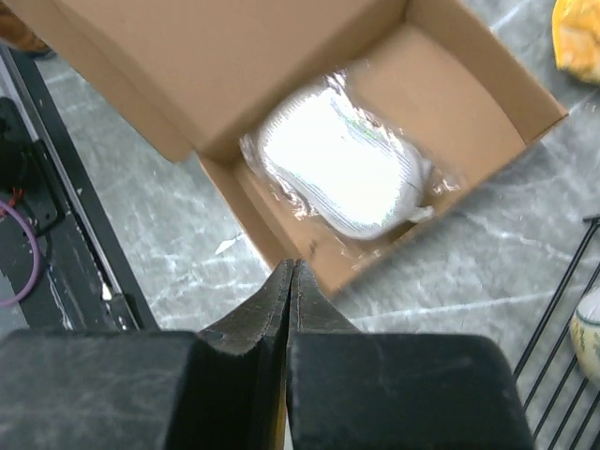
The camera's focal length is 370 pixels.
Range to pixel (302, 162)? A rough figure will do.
about 32 cm

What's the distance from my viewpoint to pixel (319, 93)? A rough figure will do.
about 34 cm

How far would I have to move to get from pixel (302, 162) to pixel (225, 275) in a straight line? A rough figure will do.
about 16 cm

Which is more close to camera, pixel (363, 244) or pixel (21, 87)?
pixel (363, 244)

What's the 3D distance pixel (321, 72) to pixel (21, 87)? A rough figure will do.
about 43 cm

